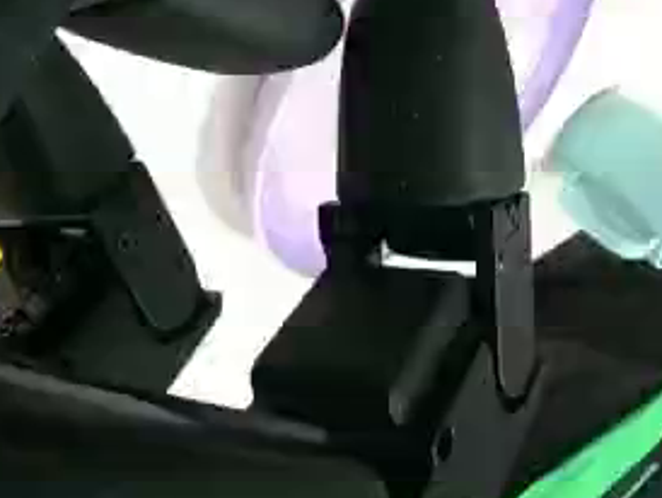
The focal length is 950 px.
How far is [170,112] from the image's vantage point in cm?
31.2

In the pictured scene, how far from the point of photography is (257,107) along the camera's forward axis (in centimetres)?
32.8

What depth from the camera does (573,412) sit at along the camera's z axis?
86.1 cm

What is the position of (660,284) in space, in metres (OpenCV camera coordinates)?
(0.356, 0.038, 0.998)

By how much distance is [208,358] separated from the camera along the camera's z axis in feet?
1.42

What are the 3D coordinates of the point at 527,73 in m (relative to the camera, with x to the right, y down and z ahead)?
(0.095, -0.084, 0.450)

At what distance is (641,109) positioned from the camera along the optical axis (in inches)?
22.15

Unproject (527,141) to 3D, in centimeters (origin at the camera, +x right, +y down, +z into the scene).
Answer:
(11.4, -6.2, 54.1)

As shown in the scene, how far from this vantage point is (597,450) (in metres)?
0.86

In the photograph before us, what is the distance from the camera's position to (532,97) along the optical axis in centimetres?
45.6

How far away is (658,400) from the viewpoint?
92.2 centimetres

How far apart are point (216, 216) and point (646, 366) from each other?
691 mm

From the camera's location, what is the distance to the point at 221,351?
433 millimetres
